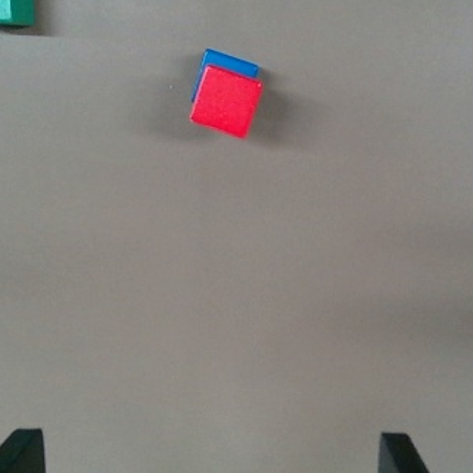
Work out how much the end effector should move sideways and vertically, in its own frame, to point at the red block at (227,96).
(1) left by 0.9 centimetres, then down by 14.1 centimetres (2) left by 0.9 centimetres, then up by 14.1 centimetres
2
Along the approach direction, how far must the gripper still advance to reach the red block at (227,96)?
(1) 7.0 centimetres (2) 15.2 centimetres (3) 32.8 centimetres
3
